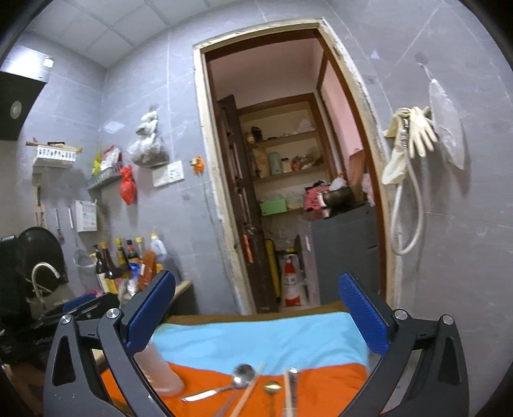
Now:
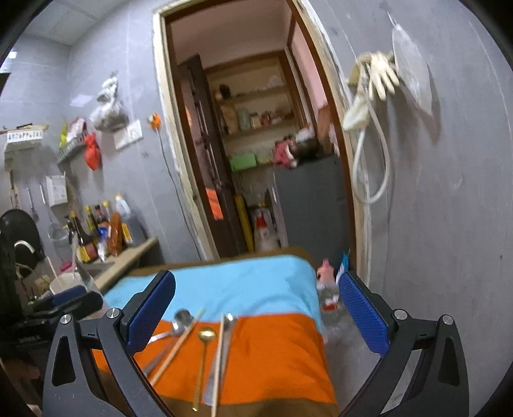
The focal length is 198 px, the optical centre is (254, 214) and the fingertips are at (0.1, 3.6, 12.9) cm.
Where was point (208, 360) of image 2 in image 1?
[277, 410]
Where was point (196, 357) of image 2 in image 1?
[264, 408]
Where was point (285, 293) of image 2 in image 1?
[342, 347]
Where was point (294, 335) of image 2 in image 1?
[354, 382]
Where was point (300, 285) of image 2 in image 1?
[354, 338]
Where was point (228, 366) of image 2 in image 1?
[298, 413]
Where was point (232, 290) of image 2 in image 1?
[291, 344]
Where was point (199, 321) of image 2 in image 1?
[262, 375]
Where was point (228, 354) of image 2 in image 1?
[296, 404]
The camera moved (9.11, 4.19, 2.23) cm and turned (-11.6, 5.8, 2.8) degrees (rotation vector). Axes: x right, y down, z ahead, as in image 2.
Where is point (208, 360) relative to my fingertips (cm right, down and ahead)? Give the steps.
In image 1: (277, 410)
Lens distortion: too large to triangulate
Estimated depth: about 21.6 cm
Right of the camera: about -6.4 cm
Down from the camera: about 20.4 cm
Offset = (right, down, depth) - fingertips = (-6.4, 20.4, 21.6) - (0.1, 3.6, 12.9) = (-6.5, 16.8, 8.7) cm
Between the fingers? no
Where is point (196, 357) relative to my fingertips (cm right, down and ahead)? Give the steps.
In image 1: (264, 408)
Lens distortion: too large to triangulate
Estimated depth: about 22.1 cm
Right of the camera: about -8.4 cm
Down from the camera: about 20.7 cm
Offset = (right, down, depth) - fingertips = (-8.4, 20.7, 22.1) - (0.1, 3.6, 12.9) = (-8.5, 17.1, 9.2) cm
Between the fingers? no
